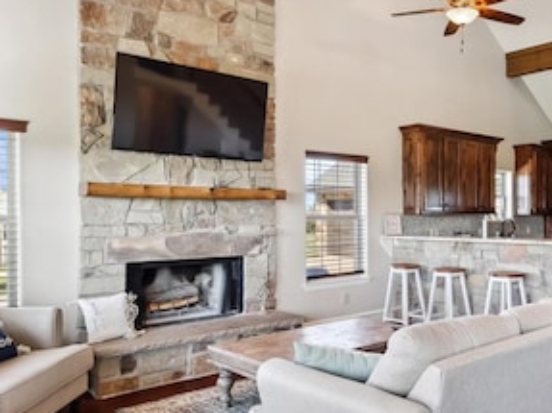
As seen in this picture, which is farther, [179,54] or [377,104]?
[377,104]

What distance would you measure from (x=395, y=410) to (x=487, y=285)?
3.89m

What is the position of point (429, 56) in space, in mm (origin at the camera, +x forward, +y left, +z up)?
(7143, -2076, 2027)

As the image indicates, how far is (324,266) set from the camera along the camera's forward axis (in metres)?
6.27

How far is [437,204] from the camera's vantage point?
22.3 ft

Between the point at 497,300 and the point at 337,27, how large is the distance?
355 centimetres

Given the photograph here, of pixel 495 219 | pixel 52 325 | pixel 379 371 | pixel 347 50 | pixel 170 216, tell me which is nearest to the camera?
pixel 379 371

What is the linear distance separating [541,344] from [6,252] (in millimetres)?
4103

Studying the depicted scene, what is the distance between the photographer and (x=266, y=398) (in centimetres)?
248

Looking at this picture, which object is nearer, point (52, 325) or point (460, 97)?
point (52, 325)

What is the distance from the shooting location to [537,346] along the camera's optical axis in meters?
2.21

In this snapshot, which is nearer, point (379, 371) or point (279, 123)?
point (379, 371)

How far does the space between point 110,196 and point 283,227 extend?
66.9 inches

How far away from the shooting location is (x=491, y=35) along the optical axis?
311 inches

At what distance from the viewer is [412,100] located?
6.96 m

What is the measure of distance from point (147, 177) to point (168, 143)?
1.17 feet

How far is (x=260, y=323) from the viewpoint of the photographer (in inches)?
206

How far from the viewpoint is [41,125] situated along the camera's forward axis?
4.87 m

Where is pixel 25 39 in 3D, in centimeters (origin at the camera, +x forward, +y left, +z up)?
(481, 182, 127)

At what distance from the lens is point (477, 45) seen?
7.74 meters

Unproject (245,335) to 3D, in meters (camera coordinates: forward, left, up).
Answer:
(5.09, 0.23, -1.15)

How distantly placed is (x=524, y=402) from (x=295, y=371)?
3.28ft

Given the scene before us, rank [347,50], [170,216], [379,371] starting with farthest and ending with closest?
[347,50] > [170,216] > [379,371]
